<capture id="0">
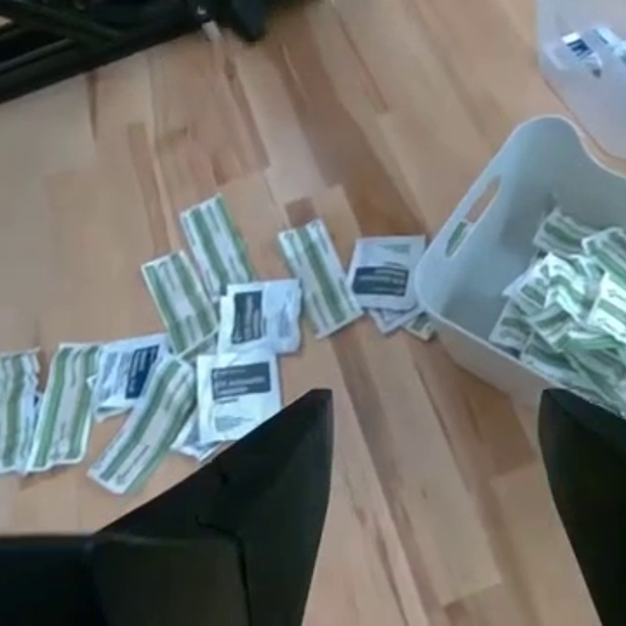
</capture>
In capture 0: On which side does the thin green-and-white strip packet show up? left
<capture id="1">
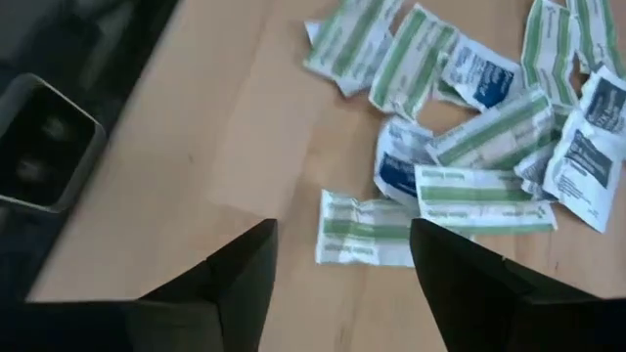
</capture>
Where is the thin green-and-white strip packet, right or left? right
